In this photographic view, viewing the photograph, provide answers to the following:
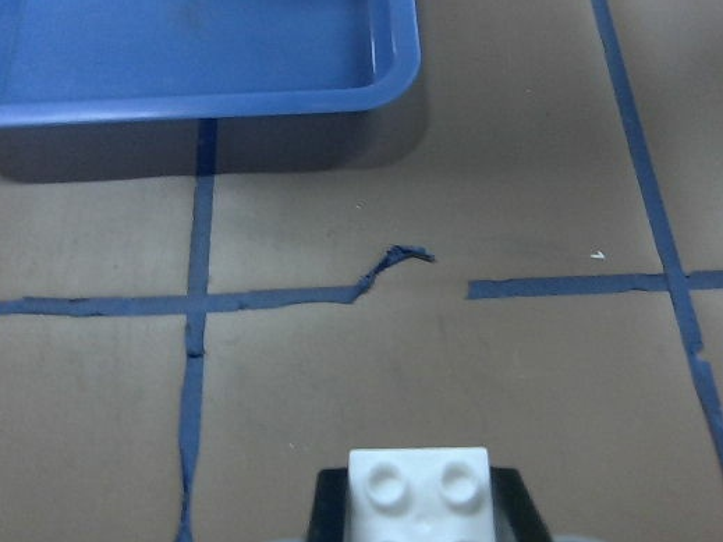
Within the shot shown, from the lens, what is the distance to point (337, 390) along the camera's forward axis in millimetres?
303

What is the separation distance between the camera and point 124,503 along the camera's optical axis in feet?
0.931

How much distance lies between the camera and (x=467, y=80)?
15.01 inches

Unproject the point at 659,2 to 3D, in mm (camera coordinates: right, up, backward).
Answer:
(187, 169, -404)

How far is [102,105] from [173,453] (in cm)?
18.4

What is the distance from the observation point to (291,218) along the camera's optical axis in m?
0.343

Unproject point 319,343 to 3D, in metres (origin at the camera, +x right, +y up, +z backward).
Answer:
(-0.020, -0.035, -0.313)

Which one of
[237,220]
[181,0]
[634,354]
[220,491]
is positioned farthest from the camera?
[181,0]

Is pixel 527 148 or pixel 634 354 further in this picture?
pixel 527 148

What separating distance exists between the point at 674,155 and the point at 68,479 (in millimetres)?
347

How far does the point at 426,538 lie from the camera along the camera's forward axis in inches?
5.49

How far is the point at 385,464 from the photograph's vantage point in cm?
14.7

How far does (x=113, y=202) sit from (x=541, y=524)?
0.291 metres

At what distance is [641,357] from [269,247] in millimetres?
191

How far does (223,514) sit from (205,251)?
0.130 m

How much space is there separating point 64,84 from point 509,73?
26.3 centimetres

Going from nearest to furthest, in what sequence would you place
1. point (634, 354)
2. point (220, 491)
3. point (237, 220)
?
point (220, 491) < point (634, 354) < point (237, 220)

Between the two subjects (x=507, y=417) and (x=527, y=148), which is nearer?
(x=507, y=417)

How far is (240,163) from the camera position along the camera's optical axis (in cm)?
35.8

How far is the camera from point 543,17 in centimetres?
40.2

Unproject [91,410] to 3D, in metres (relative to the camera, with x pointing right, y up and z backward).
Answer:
(-0.125, -0.065, -0.302)

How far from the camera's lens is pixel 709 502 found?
0.278 metres
